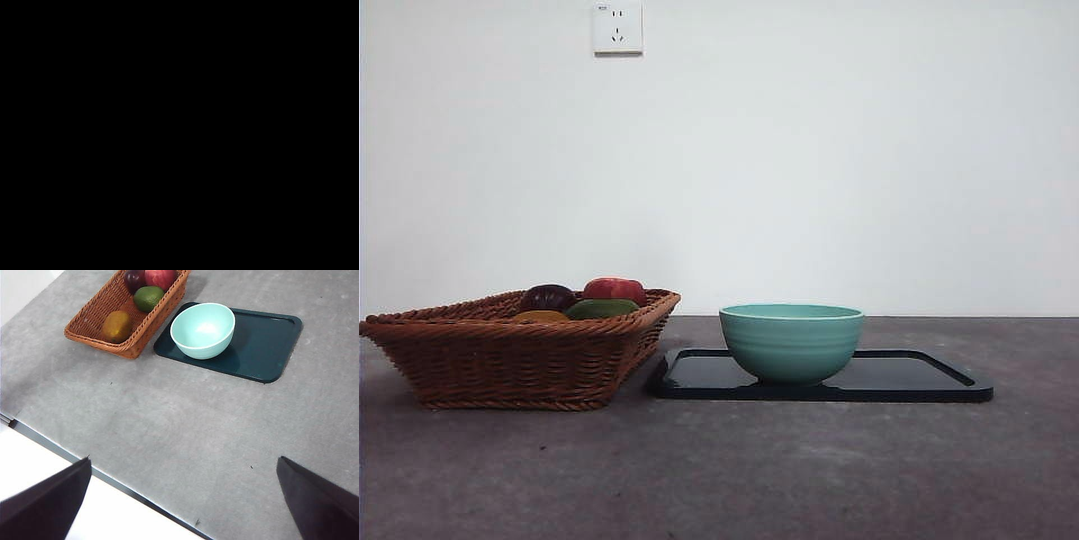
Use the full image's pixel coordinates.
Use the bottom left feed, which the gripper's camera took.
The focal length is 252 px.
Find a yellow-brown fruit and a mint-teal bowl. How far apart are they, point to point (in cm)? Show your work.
Yellow-brown fruit: pixel (117, 325), depth ≈ 53.9 cm
Mint-teal bowl: pixel (202, 329), depth ≈ 51.5 cm
Gap across the image ≈ 18.0 cm
Depth gap = 53.9 - 51.5 = 2.4 cm
Distance = sqrt(gap across the image^2 + depth gap^2) = sqrt(18.0^2 + 2.4^2) = 18.2 cm
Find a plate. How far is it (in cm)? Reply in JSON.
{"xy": [263, 343], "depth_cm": 47.7}
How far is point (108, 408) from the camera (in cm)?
49.0
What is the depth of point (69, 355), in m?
0.606
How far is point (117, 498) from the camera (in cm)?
39.0
